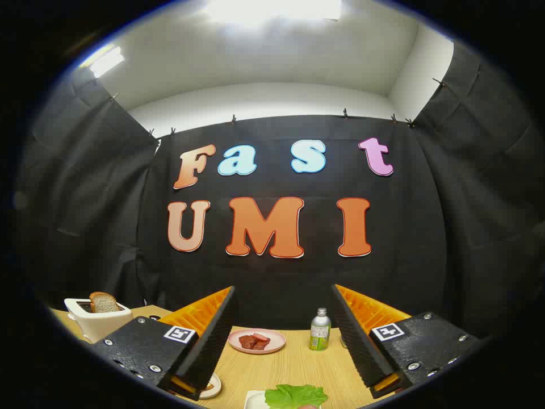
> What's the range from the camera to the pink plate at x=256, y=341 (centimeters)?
45.3 cm from the camera.
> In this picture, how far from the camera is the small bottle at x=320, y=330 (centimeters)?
About 40.1 cm from the camera.
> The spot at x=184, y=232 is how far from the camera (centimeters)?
97.3 cm from the camera.
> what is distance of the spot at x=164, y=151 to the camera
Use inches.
51.1 in from the camera.
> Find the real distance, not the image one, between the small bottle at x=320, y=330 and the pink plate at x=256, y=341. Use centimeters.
Estimated: 22.7 cm.
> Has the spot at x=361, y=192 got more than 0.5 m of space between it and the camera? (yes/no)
yes
